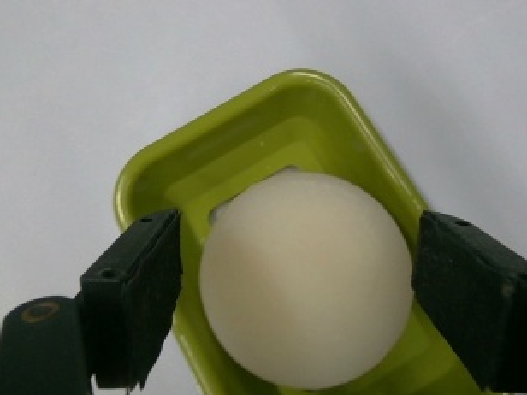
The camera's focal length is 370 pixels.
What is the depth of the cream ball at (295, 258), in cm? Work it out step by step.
True span ≈ 6.7 cm
Opposite edges: (258, 184), (355, 378)
Span in the image = √((355 - 258)² + (378 - 184)²) = 217 px
Depth = focal length × true span / span in the image = 370 × 6.7 / 217 = 11.4 cm
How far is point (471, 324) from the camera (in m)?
0.076
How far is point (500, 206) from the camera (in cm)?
15.3
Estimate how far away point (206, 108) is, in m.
0.170
